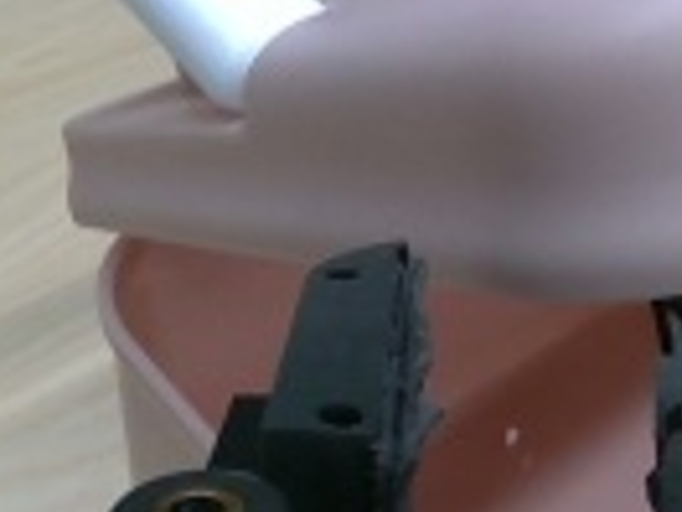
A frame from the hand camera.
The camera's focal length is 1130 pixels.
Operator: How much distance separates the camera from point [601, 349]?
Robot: 377 mm
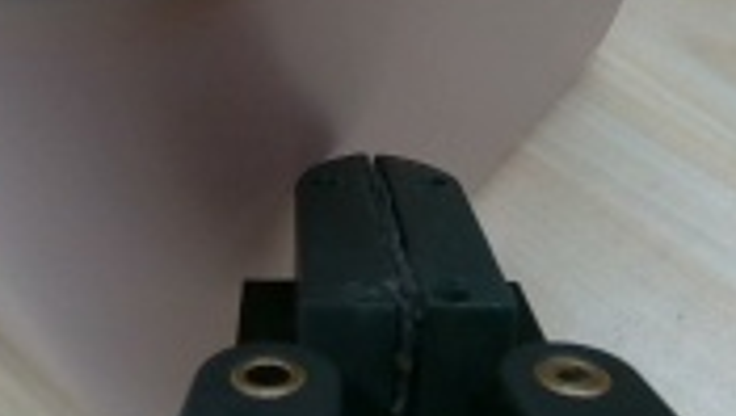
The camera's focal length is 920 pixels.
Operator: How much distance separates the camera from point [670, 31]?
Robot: 226 mm
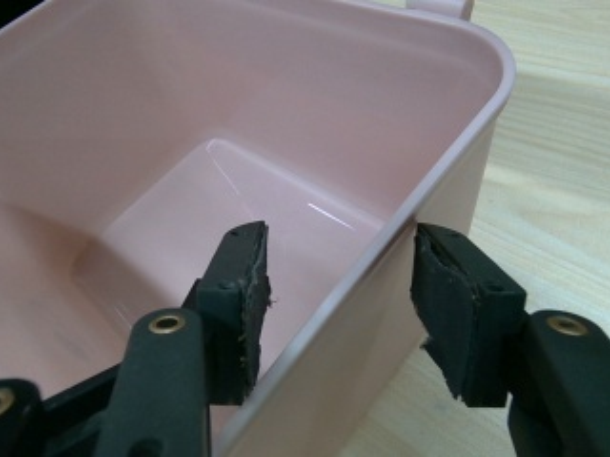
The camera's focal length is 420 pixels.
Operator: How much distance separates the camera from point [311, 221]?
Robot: 251 mm
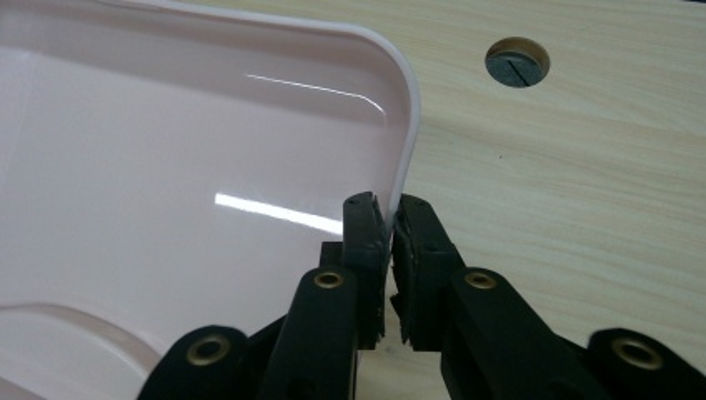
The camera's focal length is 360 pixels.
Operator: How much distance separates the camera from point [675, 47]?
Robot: 277 mm
